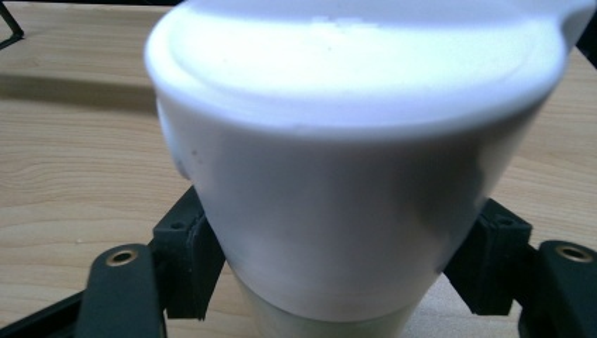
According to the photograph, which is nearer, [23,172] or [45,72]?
[23,172]

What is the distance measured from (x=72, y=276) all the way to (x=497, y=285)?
18.8 cm

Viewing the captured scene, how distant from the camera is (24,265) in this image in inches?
6.39

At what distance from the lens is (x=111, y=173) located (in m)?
0.21

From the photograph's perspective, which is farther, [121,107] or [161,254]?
[121,107]

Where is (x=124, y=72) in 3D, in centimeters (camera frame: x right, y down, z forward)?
(-17.4, -9.8, 30.6)

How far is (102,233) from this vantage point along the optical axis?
0.17 metres

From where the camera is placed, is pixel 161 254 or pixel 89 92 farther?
pixel 89 92

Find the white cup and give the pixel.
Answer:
(338, 169)

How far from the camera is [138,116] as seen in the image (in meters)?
0.25

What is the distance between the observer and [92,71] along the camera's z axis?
0.31 metres

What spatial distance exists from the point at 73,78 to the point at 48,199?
0.17m

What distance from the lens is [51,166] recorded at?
0.21m

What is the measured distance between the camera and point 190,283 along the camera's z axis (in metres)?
0.07

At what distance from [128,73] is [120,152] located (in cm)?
12.1

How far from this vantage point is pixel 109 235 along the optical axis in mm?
174

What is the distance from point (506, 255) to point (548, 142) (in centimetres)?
20.7

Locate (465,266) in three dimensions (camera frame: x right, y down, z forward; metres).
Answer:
(0.042, 0.024, 0.077)
